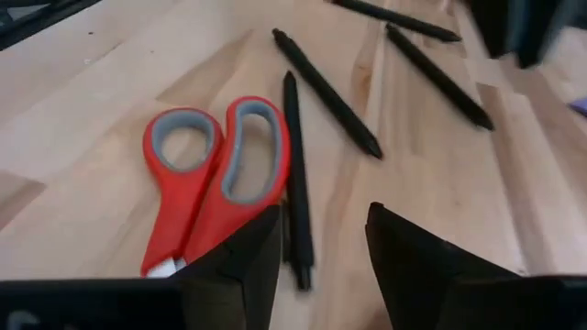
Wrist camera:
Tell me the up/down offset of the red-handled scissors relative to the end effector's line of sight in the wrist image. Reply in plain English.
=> 4 mm up relative to the gripper axis.
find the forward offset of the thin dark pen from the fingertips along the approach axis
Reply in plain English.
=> 48 mm more.
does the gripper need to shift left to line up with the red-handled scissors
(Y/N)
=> Y
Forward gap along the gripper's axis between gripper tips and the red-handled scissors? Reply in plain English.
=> 30 mm ahead.
